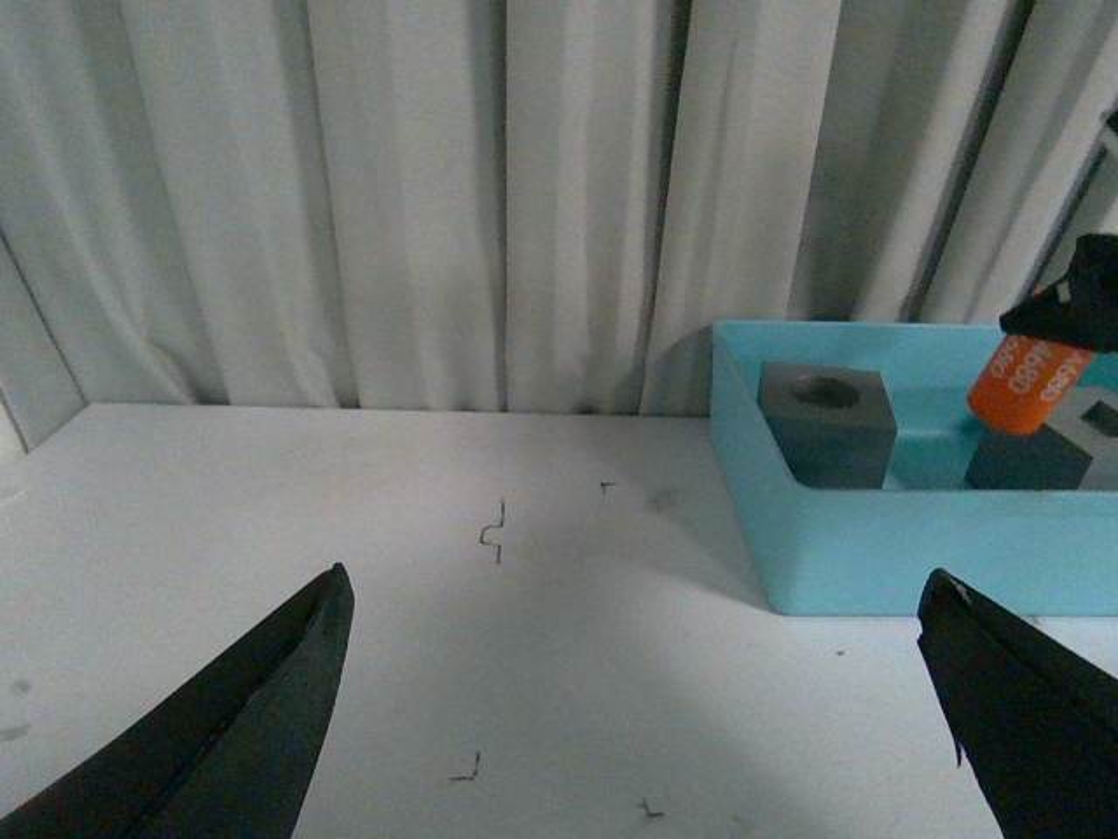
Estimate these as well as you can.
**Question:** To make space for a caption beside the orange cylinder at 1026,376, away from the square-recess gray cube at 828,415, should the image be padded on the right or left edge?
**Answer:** right

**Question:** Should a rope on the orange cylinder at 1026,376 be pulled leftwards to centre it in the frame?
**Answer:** yes

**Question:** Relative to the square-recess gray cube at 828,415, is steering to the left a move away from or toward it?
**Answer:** away from

